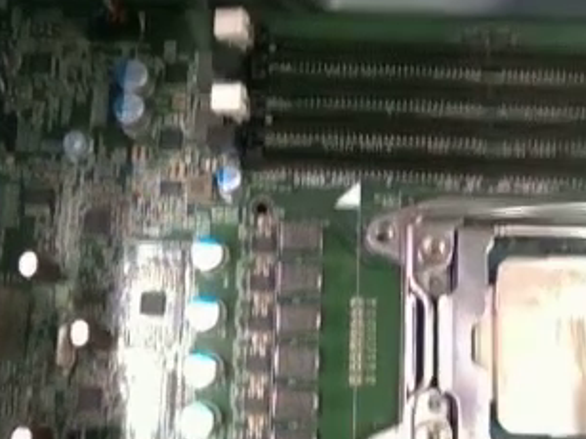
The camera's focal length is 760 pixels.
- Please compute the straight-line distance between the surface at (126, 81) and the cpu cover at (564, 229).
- About 120 mm.
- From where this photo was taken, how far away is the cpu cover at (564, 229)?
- About 192 mm.
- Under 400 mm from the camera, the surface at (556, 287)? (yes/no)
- Yes.
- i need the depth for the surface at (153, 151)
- About 206 mm.
